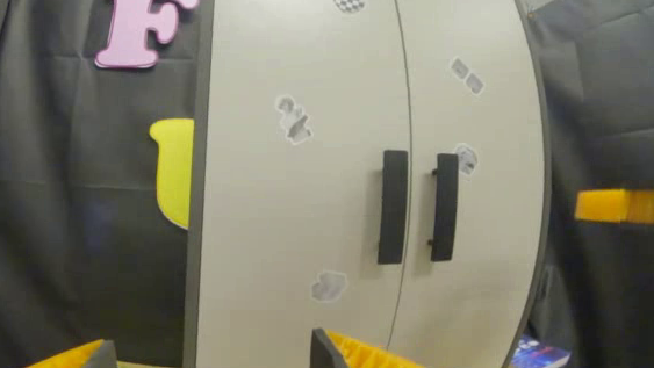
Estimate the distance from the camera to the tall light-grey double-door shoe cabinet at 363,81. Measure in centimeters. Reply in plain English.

The tall light-grey double-door shoe cabinet at 363,81 lies at roughly 48.6 cm from the camera.

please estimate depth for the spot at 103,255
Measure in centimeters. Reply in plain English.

The picture puts the spot at 103,255 at a depth of 86.6 cm.

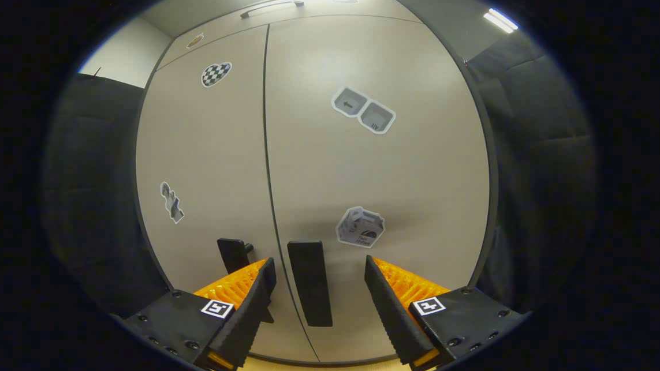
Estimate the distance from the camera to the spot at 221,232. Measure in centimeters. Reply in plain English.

The spot at 221,232 lies at roughly 18.2 cm from the camera.

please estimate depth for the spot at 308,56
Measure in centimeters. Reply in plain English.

The picture puts the spot at 308,56 at a depth of 16.3 cm.

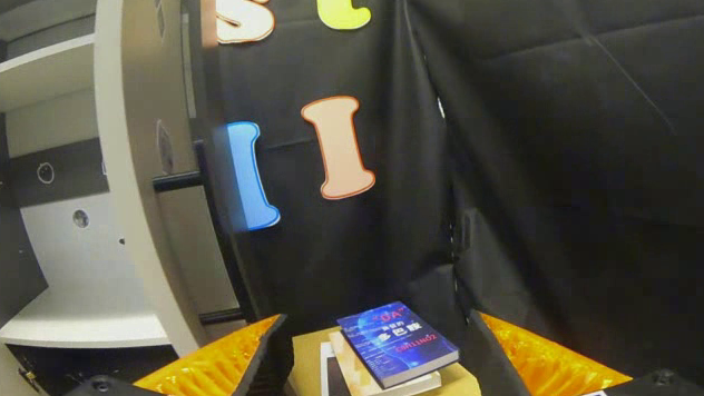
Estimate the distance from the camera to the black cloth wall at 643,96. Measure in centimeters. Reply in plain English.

The black cloth wall at 643,96 lies at roughly 42.0 cm from the camera.

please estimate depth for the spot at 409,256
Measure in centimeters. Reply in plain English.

The picture puts the spot at 409,256 at a depth of 110.6 cm.

